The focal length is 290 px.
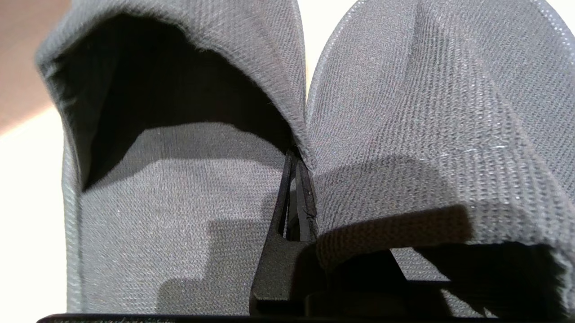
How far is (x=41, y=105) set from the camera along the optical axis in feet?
0.603

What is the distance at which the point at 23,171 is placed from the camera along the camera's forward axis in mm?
172

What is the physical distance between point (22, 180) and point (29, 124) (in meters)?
0.037

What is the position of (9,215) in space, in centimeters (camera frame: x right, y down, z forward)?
(-16.2, 3.1, 16.6)

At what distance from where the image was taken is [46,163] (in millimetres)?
172

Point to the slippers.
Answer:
[368,116]

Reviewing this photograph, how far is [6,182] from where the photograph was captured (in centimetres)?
17.1

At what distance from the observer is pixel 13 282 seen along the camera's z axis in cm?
15.5

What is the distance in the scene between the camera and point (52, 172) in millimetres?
171

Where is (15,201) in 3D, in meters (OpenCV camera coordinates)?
(-0.160, 0.023, 0.168)

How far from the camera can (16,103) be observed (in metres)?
0.186

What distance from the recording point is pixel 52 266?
15.9 centimetres
